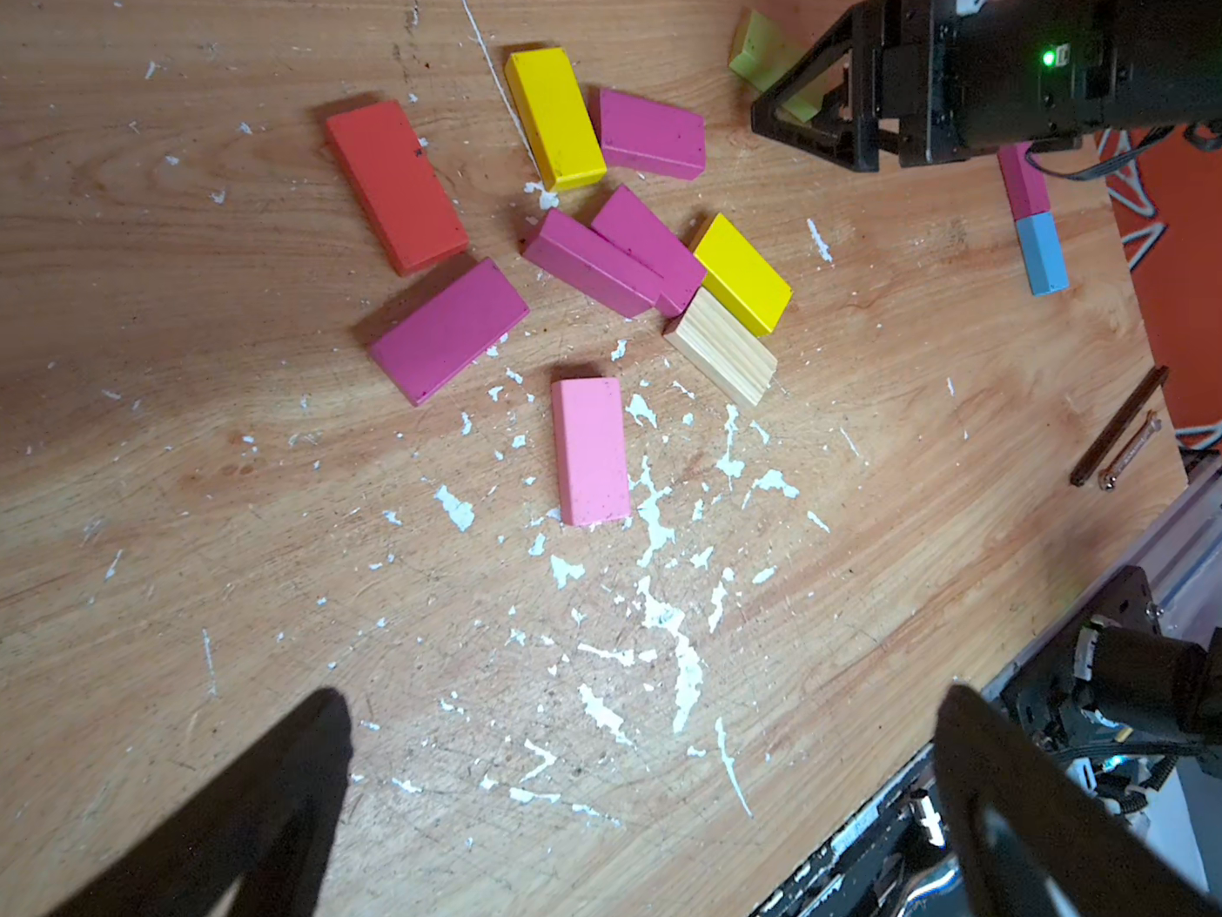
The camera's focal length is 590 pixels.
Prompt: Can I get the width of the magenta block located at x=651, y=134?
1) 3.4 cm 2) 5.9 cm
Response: 1

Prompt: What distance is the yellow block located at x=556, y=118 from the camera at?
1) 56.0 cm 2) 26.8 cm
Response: 2

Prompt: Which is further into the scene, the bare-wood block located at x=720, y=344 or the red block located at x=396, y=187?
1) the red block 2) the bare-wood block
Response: 2

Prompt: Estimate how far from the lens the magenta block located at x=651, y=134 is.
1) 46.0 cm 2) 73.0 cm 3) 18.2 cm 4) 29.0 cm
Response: 4

